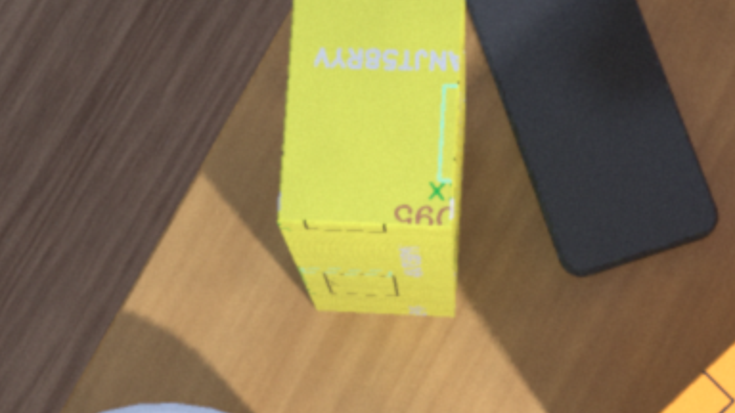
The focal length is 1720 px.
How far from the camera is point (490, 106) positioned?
80.8 centimetres

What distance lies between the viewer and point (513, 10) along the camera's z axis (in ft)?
2.66

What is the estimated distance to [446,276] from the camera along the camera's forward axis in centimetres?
69.7

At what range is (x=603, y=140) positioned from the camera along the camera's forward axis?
2.599 feet

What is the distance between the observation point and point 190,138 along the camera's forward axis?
5.195 feet

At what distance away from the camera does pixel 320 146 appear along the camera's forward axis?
0.63 meters

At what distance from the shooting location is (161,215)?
5.142ft

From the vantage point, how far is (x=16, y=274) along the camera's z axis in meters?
1.56
